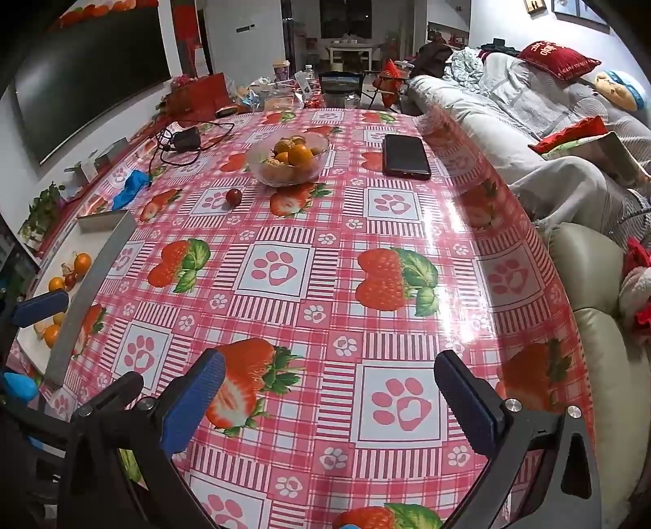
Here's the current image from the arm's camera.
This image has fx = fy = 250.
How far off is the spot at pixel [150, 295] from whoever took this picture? 0.24 m.
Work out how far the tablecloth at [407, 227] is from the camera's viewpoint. 0.28 m.
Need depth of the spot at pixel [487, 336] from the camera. 0.20 m.
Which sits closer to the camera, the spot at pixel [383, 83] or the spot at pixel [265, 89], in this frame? The spot at pixel [265, 89].
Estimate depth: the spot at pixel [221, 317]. 0.22 m.
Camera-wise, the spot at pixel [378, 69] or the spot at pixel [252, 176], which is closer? The spot at pixel [252, 176].
